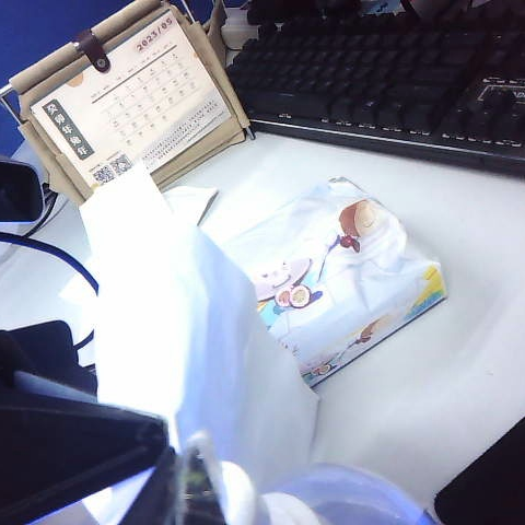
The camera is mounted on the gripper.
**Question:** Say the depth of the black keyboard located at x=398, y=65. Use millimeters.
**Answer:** 408 millimeters

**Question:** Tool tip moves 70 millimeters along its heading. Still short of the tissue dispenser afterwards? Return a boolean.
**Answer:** True

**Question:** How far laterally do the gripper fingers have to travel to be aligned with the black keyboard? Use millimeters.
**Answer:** Right by 140 millimeters

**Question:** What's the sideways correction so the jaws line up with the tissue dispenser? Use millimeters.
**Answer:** Right by 67 millimeters

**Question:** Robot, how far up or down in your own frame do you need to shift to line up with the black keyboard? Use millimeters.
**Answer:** Up by 5 millimeters

